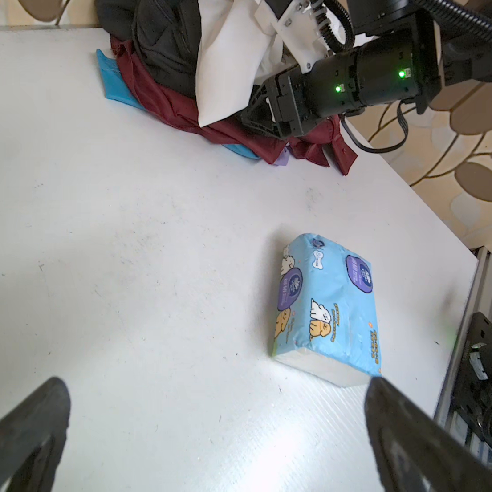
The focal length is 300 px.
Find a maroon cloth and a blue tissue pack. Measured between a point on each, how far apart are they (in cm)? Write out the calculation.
Maroon cloth: at (173, 108), depth ≈ 43.8 cm
Blue tissue pack: at (327, 333), depth ≈ 28.8 cm
Difference across the image ≈ 30.9 cm
Depth difference = 43.8 - 28.8 = 15.0 cm
Distance = √(difference across the image² + depth difference²) = √(30.9² + 15.0²) = 34.3 cm
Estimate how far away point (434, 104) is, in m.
0.623
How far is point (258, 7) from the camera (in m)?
0.331
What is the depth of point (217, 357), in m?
0.298
